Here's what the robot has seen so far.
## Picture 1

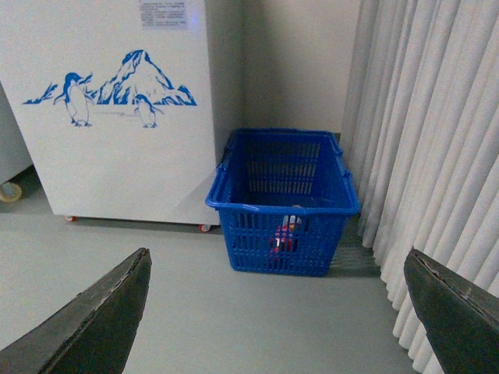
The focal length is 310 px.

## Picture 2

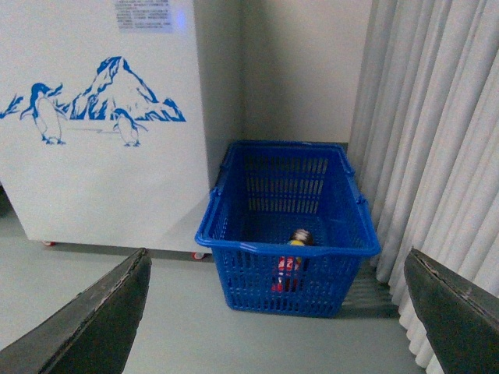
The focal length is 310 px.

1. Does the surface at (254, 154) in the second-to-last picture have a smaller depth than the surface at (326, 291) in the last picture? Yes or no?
no
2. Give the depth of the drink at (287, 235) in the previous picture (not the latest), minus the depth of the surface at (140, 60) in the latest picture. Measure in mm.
192 mm
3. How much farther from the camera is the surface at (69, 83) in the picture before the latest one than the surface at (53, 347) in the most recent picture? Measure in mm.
655 mm
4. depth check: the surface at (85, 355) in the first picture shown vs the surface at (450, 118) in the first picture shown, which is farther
the surface at (450, 118) in the first picture shown
